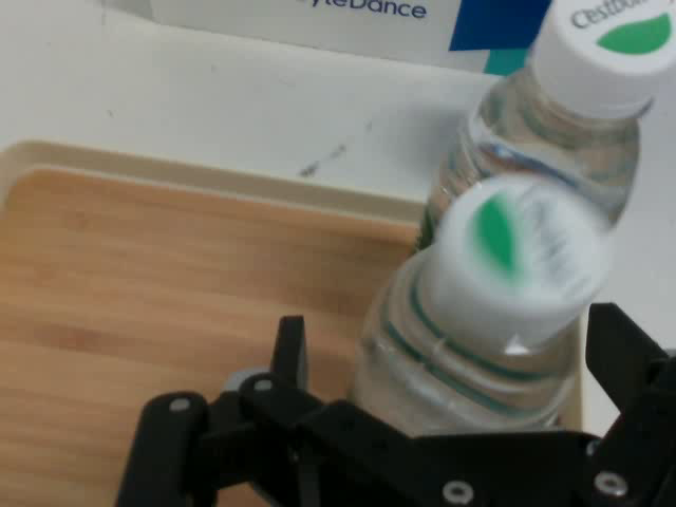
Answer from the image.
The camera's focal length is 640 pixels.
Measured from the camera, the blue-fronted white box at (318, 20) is 15.0 in away.
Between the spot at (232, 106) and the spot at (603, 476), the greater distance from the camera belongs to the spot at (232, 106).
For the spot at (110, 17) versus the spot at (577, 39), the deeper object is the spot at (110, 17).
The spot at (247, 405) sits 5.1 in from the camera.
